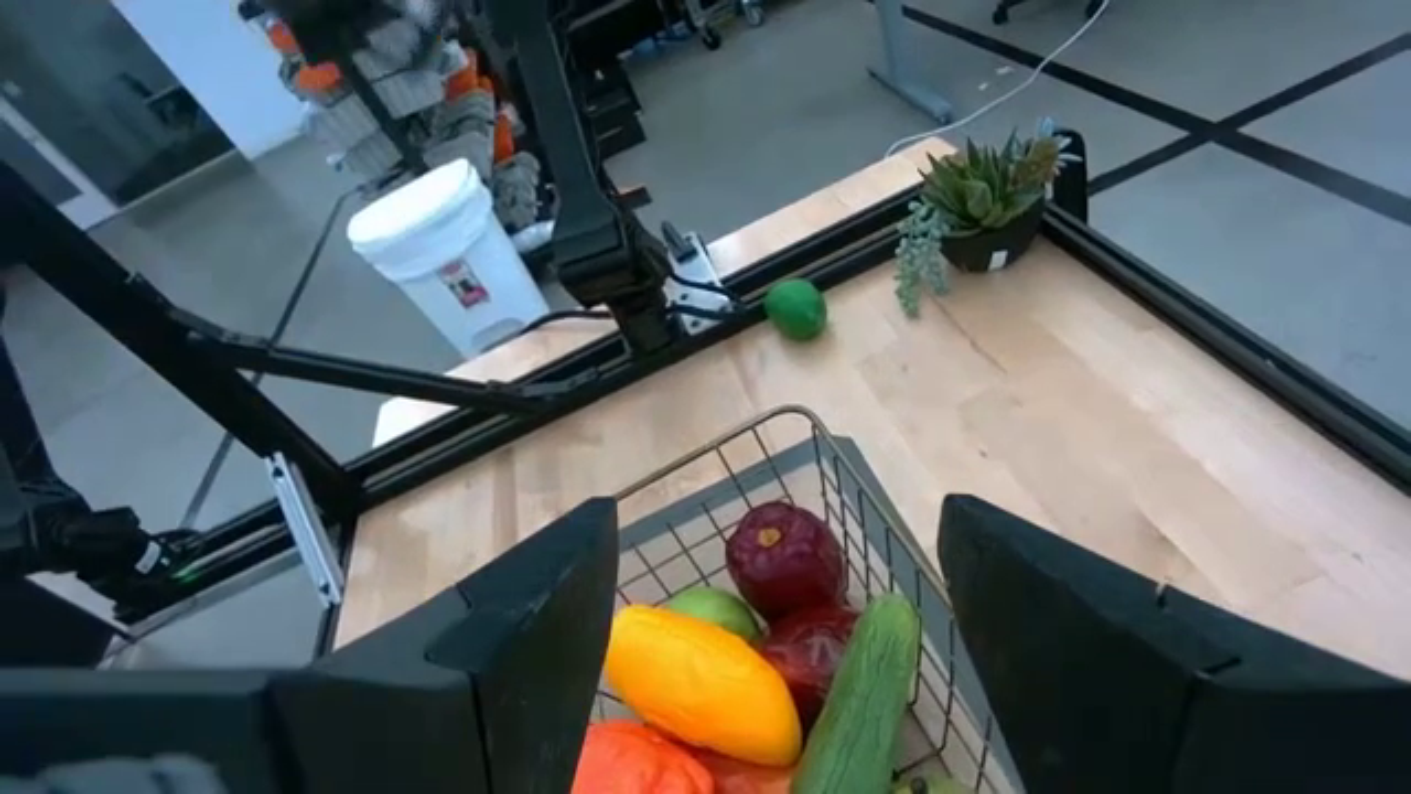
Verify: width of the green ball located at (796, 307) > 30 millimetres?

yes

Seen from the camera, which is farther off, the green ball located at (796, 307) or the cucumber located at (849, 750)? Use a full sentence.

Seen from the camera, of the green ball located at (796, 307) and the cucumber located at (849, 750) the further one is the green ball.

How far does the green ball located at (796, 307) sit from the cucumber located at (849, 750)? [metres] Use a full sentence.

Between the cucumber located at (849, 750) and the green ball located at (796, 307), the distance is 0.409 metres.

